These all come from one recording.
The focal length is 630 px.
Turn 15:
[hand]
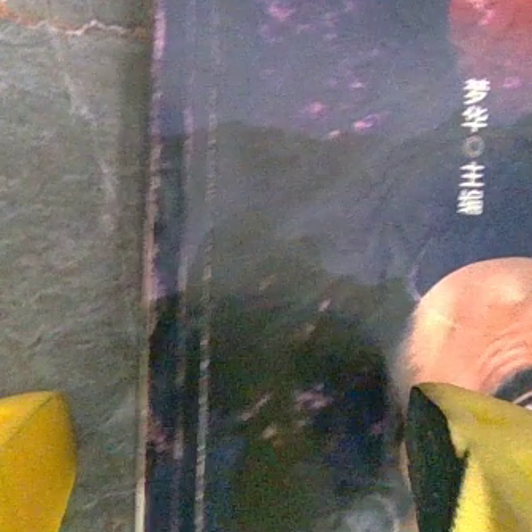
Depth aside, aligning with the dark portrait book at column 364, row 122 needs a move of 2.0cm right and 3.8cm up.
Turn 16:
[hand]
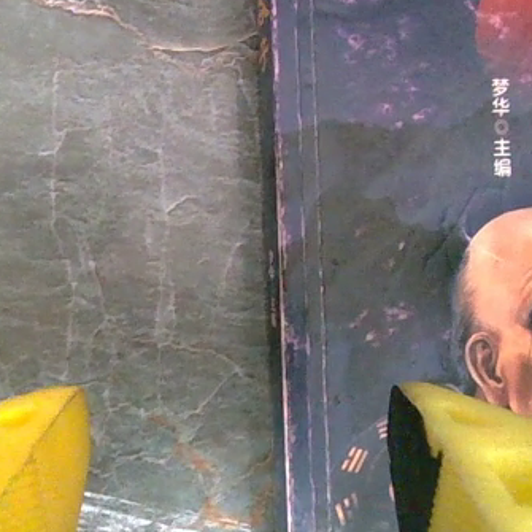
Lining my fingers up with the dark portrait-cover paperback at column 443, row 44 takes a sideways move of 4.4cm right.
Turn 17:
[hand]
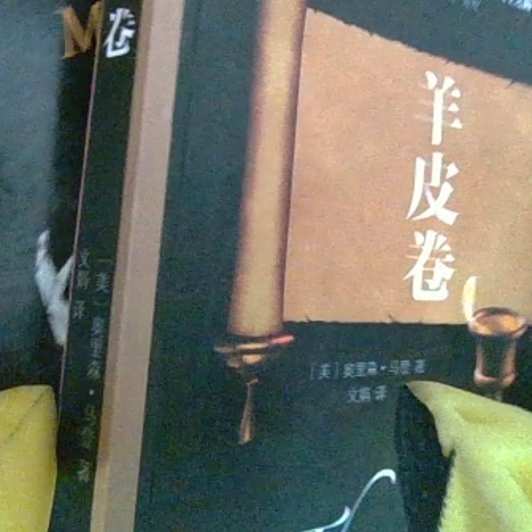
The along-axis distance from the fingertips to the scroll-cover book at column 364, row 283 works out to 2.9cm.
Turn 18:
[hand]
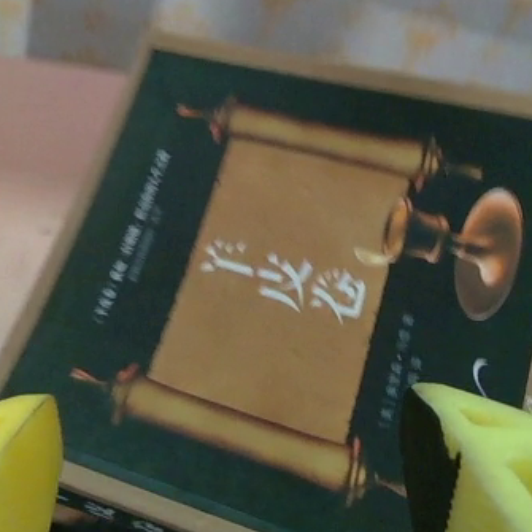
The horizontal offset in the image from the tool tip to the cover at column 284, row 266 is 1.5cm right.
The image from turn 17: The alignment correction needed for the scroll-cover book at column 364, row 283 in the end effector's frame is 2.4cm right and 0.4cm up.
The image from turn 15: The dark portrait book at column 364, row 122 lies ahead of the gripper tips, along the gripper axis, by 2.5cm.
